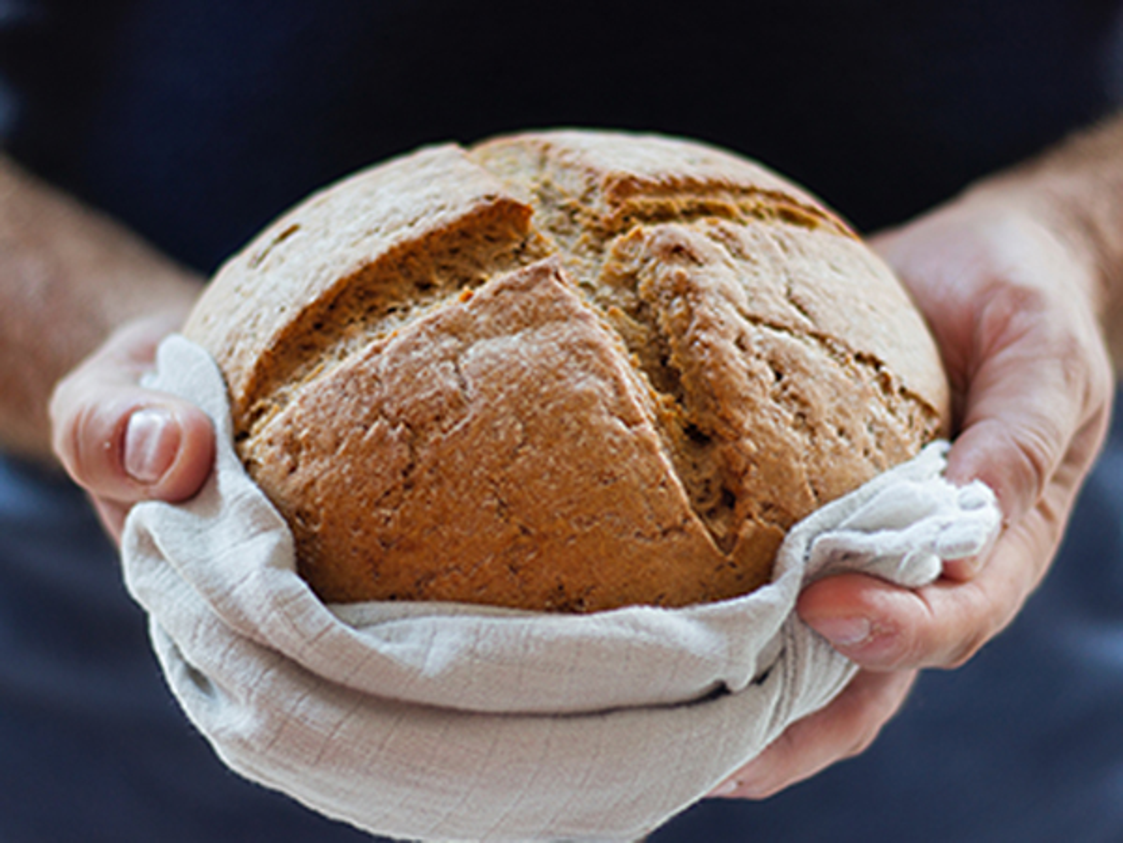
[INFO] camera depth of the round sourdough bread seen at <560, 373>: 14.2 in
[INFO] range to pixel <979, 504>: 15.0 in
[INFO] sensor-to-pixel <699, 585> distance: 14.5 in
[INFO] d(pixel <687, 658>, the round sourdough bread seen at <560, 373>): 3.3 in
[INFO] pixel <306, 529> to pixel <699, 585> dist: 4.3 in
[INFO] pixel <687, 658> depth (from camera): 13.9 in
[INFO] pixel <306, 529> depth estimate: 14.6 in
